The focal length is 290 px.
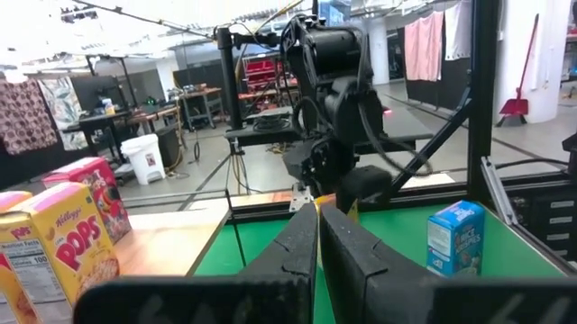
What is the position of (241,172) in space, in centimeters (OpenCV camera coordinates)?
(-24.1, 3.7, 141.5)

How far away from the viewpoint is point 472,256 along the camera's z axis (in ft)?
1.37

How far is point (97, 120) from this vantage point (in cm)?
387.7

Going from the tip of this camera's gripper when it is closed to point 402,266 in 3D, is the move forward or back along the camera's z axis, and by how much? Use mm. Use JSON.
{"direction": "back", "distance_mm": 49}

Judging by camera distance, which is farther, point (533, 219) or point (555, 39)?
point (555, 39)

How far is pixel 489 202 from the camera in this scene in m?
0.64

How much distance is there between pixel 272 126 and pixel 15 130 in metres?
4.92

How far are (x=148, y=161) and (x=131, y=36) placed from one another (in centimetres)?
232.1

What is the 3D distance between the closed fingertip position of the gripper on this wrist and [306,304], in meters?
0.07

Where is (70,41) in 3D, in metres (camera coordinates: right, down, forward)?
(-3.363, -1.879, 4.405)

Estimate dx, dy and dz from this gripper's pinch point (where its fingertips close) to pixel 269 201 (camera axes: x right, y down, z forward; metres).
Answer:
(-0.072, 0.083, 0.713)

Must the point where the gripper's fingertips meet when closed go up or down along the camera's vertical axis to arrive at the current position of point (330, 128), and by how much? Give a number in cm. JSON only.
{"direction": "up", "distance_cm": 7.1}

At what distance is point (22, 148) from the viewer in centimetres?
421.5

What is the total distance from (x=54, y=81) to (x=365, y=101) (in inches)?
226.05

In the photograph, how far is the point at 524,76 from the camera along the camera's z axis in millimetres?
3797

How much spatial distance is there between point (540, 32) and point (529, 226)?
4.27m

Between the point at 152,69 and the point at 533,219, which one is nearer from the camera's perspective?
the point at 533,219

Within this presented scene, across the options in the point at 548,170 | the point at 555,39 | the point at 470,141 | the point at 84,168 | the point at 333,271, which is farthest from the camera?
the point at 555,39

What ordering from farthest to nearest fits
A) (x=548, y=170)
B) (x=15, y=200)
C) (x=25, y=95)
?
(x=25, y=95)
(x=548, y=170)
(x=15, y=200)

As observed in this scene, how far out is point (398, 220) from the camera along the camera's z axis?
2.100 feet

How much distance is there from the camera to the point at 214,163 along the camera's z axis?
4.38 meters

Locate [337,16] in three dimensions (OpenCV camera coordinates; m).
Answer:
(0.182, -0.581, 1.137)

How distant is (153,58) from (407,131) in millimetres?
4978

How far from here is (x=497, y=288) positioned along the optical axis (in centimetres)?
3.5

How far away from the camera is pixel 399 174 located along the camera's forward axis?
2.222 ft

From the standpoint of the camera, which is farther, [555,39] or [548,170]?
[555,39]

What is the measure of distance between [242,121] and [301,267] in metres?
1.21
